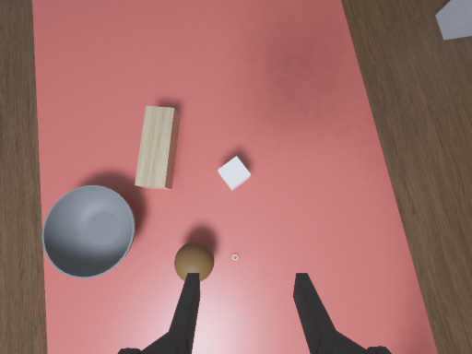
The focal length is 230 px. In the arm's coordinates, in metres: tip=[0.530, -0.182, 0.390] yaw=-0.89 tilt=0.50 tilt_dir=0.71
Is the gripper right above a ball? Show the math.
Ball: pixel (194, 260)
Spot straight below the gripper: (238, 233)
Gap right in the image ≈ -0.067 m
Gap up in the image ≈ -0.036 m
Image right, in the arm's axes = (cos(yaw), sin(yaw)) = (cos(-0.89), sin(-0.89)) = (0.629, -0.777)
Image up, in the arm's axes = (-sin(yaw), cos(yaw)) = (0.777, 0.629)
Move = gap right × image right + gap up × image up = -0.067 × (0.629, -0.777) + (-0.036) × (0.777, 0.629) = (-0.070, 0.029) m
Goal = tip + move = (0.530, -0.182) + (-0.070, 0.029) = (0.460, -0.153) m
Distance to move = √((-0.070)² + 0.029²) = 0.076 m
Lined up (within 0.02 m)? 0.076 ≥ 0.02, so no
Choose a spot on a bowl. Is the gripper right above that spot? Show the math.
Bowl: pixel (88, 231)
Spot straight below the gripper: (238, 233)
Gap right in the image ≈ -0.275 m
Gap up in the image ≈ 0.001 m
Image right, in the arm's axes = (cos(yaw), sin(yaw)) = (cos(-0.89), sin(-0.89)) = (0.629, -0.777)
Image up, in the arm's axes = (-sin(yaw), cos(yaw)) = (0.777, 0.629)
Move = gap right × image right + gap up × image up = -0.275 × (0.629, -0.777) + 0.001 × (0.777, 0.629) = (-0.172, 0.214) m
Goal = tip + move = (0.530, -0.182) + (-0.172, 0.214) = (0.358, 0.032) m
Distance to move = √((-0.172)² + 0.214²) = 0.275 m
Lined up (within 0.02 m)? 0.275 ≥ 0.02, so no
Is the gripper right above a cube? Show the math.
Cube: pixel (234, 173)
Spot straight below the gripper: (238, 233)
Gap right in the image ≈ -0.008 m
Gap up in the image ≈ 0.107 m
Image right, in the arm's axes = (cos(yaw), sin(yaw)) = (cos(-0.89), sin(-0.89)) = (0.629, -0.777)
Image up, in the arm's axes = (-sin(yaw), cos(yaw)) = (0.777, 0.629)
Move = gap right × image right + gap up × image up = -0.008 × (0.629, -0.777) + 0.107 × (0.777, 0.629) = (0.078, 0.074) m
Goal = tip + move = (0.530, -0.182) + (0.078, 0.074) = (0.608, -0.108) m
Distance to move = √(0.078² + 0.074²) = 0.108 m
Lined up (within 0.02 m)? 0.108 ≥ 0.02, so no
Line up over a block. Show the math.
Block: pixel (158, 148)
Spot straight below the gripper: (238, 233)
Gap right in the image ≈ -0.142 m
Gap up in the image ≈ 0.149 m
Image right, in the arm's axes = (cos(yaw), sin(yaw)) = (cos(-0.89), sin(-0.89)) = (0.629, -0.777)
Image up, in the arm's axes = (-sin(yaw), cos(yaw)) = (0.777, 0.629)
Move = gap right × image right + gap up × image up = -0.142 × (0.629, -0.777) + 0.149 × (0.777, 0.629) = (0.026, 0.204) m
Goal = tip + move = (0.530, -0.182) + (0.026, 0.204) = (0.556, 0.022) m
Distance to move = √(0.026² + 0.204²) = 0.206 m
Lined up before the move (within 0.02 m)? 0.206 ≥ 0.02, so no
